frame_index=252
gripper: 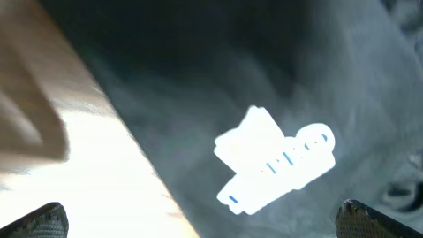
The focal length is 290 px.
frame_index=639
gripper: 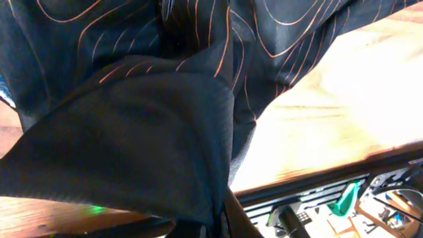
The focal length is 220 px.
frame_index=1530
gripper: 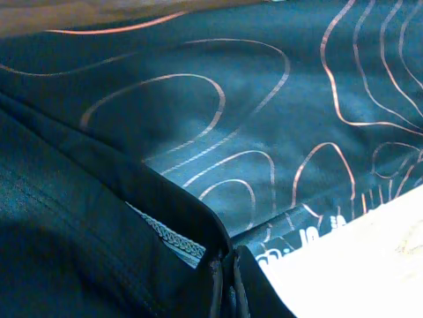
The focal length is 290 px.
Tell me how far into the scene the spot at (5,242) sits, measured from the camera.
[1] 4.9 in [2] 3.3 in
1
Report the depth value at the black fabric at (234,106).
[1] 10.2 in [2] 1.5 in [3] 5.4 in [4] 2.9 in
3
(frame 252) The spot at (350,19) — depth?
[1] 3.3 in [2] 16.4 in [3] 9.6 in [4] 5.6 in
4
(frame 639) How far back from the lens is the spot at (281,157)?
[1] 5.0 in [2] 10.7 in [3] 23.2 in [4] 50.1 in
2
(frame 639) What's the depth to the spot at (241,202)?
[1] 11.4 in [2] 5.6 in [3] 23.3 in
1
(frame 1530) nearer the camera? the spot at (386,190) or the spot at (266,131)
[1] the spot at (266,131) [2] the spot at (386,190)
1
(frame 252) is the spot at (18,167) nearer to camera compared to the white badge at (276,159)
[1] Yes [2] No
1
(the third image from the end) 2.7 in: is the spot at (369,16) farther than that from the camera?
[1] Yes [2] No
1
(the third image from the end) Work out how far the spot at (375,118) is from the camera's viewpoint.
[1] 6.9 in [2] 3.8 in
1
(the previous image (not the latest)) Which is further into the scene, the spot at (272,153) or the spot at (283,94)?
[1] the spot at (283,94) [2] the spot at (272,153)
2
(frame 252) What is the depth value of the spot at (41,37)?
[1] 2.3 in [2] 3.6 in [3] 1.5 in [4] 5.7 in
2
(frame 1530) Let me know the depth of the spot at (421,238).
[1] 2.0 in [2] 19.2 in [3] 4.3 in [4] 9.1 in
4
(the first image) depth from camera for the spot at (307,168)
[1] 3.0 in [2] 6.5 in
2
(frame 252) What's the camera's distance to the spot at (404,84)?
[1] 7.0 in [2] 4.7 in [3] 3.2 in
1
